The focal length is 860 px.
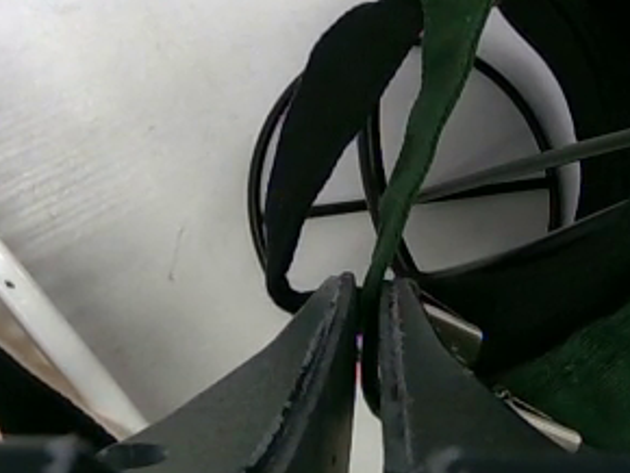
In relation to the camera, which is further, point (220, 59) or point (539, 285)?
point (220, 59)

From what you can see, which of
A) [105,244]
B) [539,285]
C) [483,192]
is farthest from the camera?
[483,192]

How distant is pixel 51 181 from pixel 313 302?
0.225m

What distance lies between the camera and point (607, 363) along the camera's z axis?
14.3cm

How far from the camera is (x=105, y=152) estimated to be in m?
0.335

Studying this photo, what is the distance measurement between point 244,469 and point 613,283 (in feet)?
0.313

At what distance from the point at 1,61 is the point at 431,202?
0.179 m

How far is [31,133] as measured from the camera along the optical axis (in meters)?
0.328

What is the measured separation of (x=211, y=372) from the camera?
0.344 metres

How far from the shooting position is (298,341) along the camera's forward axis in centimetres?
11.1

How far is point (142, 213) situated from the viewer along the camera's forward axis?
338 millimetres

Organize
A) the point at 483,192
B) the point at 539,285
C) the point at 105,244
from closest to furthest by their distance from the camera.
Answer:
the point at 539,285 < the point at 105,244 < the point at 483,192

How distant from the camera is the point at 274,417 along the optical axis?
0.087 m

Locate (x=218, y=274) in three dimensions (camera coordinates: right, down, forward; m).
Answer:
(-0.037, 0.015, 0.345)

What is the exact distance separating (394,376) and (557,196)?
0.301 meters

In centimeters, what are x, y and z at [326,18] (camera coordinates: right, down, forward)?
(0.5, -9.3, 36.0)

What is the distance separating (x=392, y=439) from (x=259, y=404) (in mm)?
16

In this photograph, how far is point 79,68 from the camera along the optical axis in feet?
1.091

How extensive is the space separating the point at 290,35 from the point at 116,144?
0.084 meters

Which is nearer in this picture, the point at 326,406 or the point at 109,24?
the point at 326,406

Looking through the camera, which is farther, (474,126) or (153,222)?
(474,126)

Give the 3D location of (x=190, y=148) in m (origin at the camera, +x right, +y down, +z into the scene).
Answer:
(-0.049, -0.035, 0.343)

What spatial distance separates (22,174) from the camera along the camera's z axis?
32.7 centimetres
